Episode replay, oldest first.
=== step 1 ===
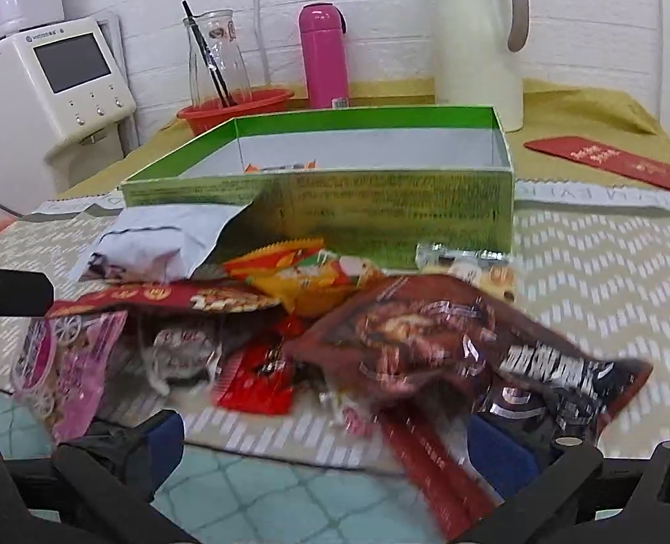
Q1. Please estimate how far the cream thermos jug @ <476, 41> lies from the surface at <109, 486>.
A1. 26.0 in

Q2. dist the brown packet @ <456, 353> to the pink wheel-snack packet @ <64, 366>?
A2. 7.0 in

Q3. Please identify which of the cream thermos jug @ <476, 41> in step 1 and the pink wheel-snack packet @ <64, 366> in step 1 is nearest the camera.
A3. The pink wheel-snack packet

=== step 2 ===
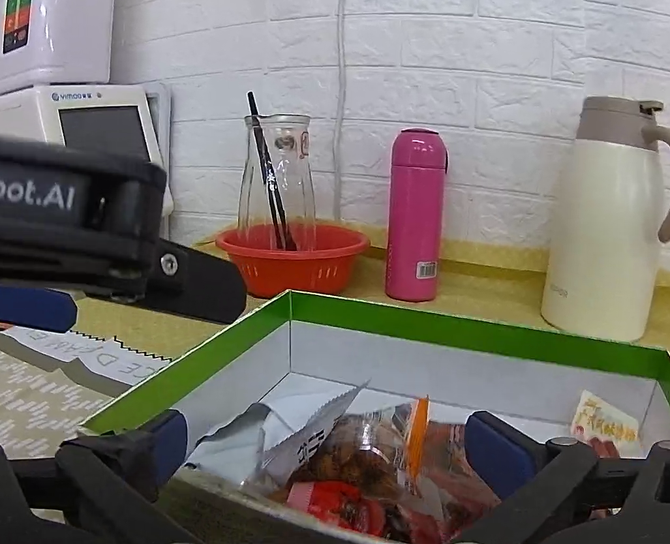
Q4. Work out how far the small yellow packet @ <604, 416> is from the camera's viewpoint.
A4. 11.1 in

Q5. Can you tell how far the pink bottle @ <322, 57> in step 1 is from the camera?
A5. 26.7 in

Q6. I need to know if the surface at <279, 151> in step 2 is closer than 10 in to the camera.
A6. No

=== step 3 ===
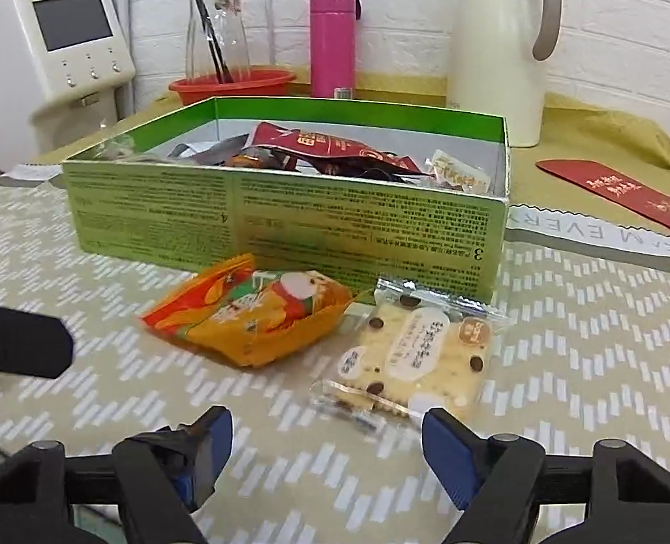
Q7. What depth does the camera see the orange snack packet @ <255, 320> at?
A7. 7.9 in

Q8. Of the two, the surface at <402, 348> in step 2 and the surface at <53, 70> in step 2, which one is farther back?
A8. The surface at <53, 70> in step 2

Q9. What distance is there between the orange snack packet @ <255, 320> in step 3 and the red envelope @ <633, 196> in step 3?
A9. 16.6 in

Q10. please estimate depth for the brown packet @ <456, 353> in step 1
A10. 7.7 in

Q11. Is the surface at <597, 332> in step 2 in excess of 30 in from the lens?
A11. No

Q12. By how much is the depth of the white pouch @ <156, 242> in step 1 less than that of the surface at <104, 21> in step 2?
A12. 14.3 in

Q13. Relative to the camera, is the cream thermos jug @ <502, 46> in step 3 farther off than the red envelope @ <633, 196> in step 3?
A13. Yes

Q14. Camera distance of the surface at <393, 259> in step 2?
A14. 22.6 in

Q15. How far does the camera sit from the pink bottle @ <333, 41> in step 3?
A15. 24.2 in

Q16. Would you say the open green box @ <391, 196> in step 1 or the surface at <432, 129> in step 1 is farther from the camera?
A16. The surface at <432, 129> in step 1

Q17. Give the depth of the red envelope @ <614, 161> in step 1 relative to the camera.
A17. 19.3 in

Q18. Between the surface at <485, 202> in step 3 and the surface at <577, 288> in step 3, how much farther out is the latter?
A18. 2.5 in

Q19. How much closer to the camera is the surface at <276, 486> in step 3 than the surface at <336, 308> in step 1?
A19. 2.9 in

